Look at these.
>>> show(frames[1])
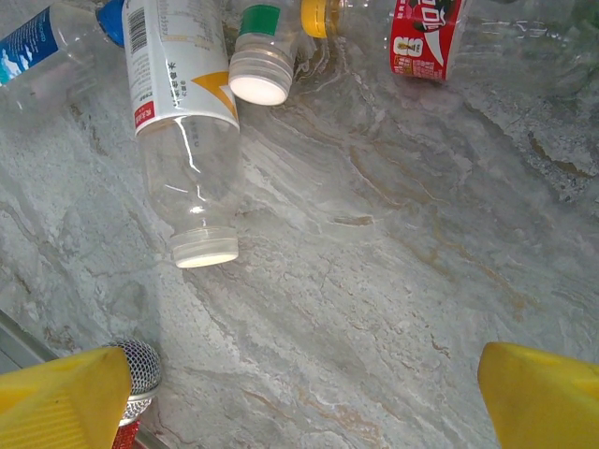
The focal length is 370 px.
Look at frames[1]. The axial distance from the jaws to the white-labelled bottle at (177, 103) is 153 mm.
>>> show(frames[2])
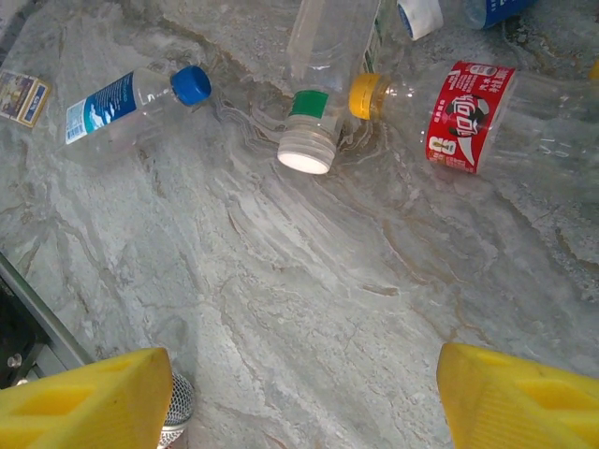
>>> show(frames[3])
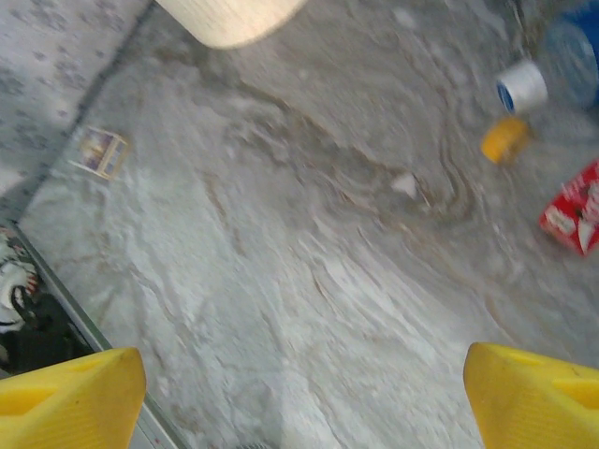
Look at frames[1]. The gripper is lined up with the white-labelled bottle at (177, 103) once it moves 72 mm left and 46 mm up.
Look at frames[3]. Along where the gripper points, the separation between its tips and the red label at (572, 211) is 114 mm.
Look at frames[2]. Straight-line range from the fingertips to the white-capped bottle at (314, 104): 196 mm.
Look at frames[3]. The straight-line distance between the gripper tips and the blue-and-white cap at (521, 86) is 247 mm.
